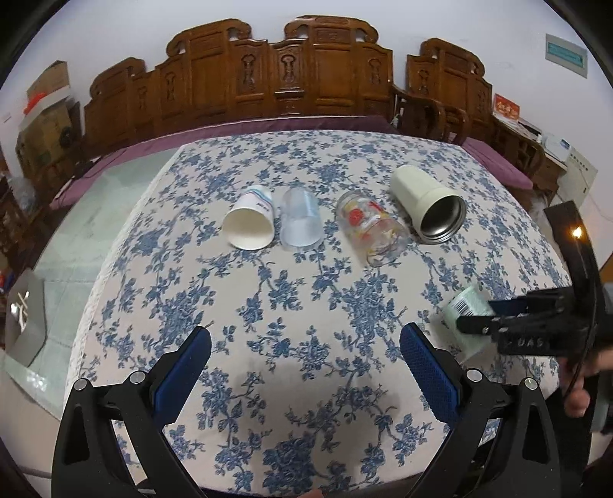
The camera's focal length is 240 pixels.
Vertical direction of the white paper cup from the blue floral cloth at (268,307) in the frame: up
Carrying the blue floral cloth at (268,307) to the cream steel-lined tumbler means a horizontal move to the right in the frame.
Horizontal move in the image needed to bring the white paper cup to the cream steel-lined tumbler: right.
